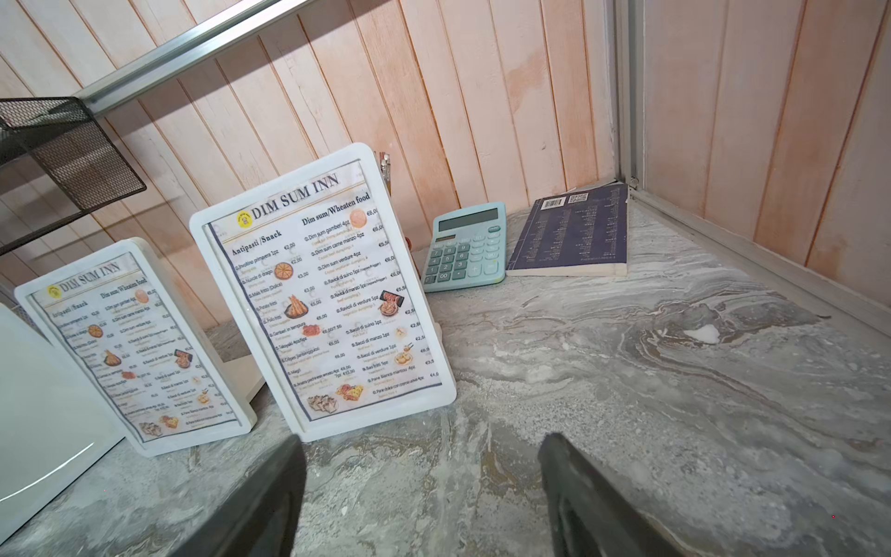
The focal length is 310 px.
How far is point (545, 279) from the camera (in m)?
0.38
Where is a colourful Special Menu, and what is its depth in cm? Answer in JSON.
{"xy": [307, 250], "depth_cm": 27.2}
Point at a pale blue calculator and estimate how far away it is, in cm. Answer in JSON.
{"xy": [468, 248], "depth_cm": 45.5}
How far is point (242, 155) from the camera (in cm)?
53.0
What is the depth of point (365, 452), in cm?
28.6
